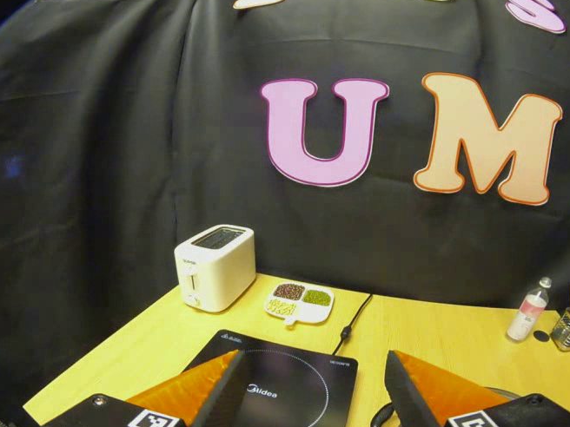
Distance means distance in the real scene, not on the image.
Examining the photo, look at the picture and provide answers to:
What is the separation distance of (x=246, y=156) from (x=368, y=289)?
19.28 inches

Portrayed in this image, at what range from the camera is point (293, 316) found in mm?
550

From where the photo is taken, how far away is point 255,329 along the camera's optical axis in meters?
0.518

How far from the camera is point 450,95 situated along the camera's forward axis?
1.530 feet

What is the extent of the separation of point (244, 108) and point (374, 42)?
1.193ft

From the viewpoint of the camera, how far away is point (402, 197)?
57.1 cm

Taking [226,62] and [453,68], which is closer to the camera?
[453,68]

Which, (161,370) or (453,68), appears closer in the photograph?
(161,370)

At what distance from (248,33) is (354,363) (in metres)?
0.891

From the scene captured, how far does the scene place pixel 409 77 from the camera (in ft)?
1.626

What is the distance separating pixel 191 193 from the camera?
0.748 metres

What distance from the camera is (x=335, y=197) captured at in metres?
0.627

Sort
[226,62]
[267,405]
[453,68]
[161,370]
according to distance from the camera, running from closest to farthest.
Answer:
[267,405]
[161,370]
[453,68]
[226,62]

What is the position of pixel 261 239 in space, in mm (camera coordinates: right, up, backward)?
(-63, -75, -722)

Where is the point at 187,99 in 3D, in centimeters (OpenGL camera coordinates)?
(-28.6, 37.3, -70.3)

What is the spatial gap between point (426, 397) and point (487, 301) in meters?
0.672

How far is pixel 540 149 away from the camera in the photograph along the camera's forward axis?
0.404m

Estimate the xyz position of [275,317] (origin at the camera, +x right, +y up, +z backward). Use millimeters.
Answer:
(-24, -253, -562)

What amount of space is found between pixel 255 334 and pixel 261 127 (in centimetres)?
53.1

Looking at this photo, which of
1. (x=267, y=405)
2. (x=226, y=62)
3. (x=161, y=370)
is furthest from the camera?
(x=226, y=62)

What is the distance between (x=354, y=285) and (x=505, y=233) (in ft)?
1.338

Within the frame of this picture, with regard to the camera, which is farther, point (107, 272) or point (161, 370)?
point (107, 272)

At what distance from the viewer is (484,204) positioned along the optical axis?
1.645 ft
